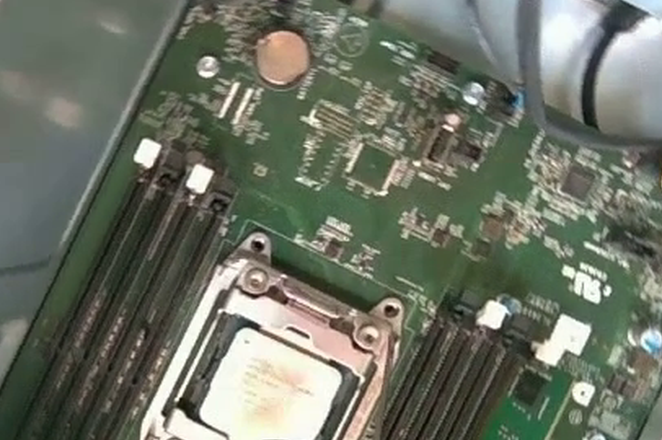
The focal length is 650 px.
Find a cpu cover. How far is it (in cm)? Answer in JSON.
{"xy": [315, 297], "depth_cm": 23.8}
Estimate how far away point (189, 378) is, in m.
0.241
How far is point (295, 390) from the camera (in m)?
0.236
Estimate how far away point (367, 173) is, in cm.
24.5
